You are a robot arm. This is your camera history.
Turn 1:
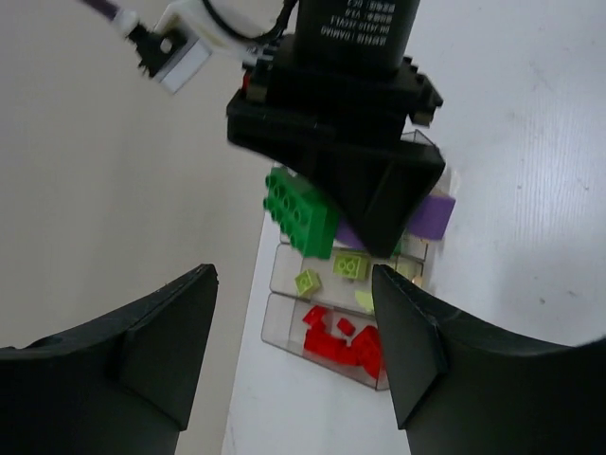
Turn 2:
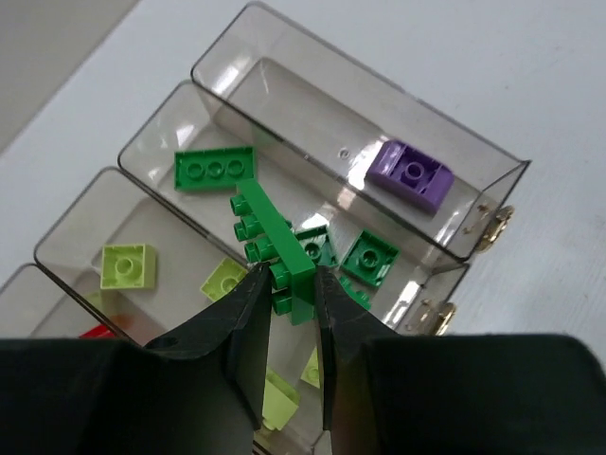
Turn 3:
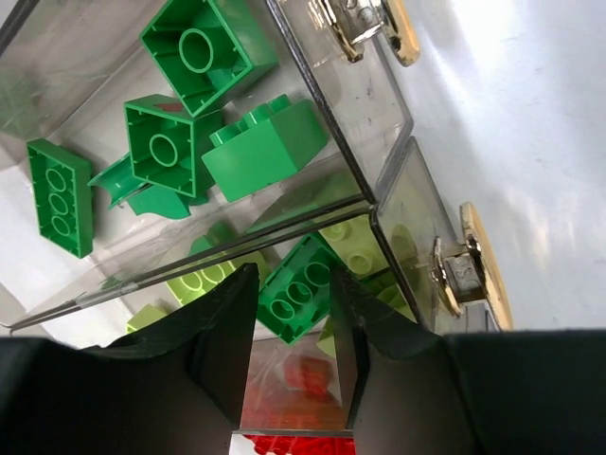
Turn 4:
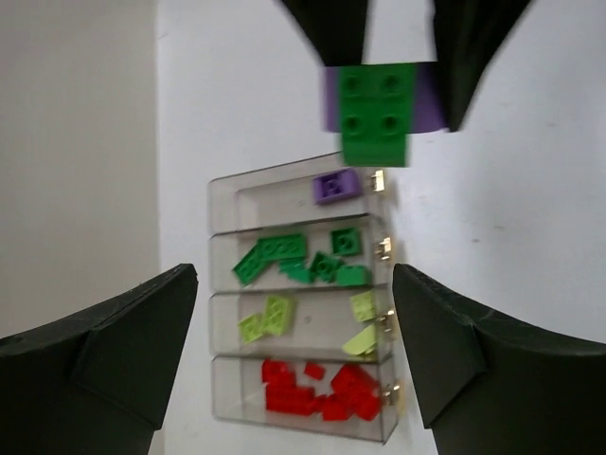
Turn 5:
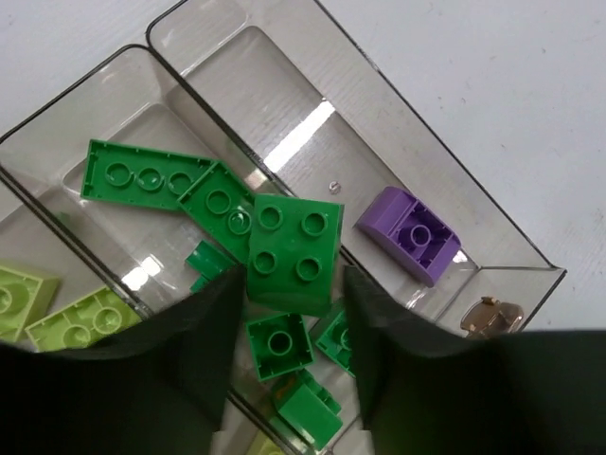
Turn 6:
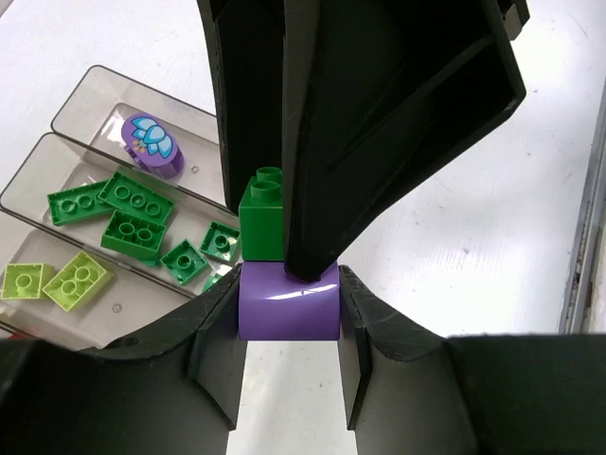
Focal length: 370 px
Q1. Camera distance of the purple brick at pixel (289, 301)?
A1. ~0.116 meters

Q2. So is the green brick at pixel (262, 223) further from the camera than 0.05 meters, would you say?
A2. Yes

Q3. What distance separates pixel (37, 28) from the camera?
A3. ~0.414 meters

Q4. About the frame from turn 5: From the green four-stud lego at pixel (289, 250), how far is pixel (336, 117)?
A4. ~0.134 meters

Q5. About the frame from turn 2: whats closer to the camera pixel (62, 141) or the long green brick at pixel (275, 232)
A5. The long green brick at pixel (275, 232)

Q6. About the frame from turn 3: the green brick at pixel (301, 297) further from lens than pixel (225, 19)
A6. Yes

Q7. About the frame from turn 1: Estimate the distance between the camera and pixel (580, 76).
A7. ~0.405 meters

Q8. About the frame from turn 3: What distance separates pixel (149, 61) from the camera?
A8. ~0.150 meters

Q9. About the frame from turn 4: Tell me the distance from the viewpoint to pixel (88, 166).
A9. ~0.531 meters

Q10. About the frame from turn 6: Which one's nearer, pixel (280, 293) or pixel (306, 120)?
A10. Pixel (306, 120)

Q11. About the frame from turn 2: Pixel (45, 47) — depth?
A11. ~0.313 meters

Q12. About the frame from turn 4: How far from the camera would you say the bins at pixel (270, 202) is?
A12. ~0.539 meters

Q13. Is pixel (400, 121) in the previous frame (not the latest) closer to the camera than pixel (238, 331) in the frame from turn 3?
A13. No

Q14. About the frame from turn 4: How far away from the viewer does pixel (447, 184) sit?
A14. ~0.432 meters

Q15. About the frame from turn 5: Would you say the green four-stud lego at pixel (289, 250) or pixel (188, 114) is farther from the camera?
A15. Pixel (188, 114)

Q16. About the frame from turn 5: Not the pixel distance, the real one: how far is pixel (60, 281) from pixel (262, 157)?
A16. ~0.131 meters

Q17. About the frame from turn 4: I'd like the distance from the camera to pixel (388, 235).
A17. ~0.456 meters

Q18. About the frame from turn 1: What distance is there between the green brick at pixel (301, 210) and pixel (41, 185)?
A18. ~0.428 meters

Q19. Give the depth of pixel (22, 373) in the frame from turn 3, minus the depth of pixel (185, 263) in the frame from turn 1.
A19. -0.580 meters

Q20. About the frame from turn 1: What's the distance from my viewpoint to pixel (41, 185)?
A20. ~0.465 meters

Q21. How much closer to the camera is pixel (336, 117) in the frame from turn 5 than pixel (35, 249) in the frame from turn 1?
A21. 0.225 meters

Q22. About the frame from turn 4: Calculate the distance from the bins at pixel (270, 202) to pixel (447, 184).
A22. ~0.242 meters

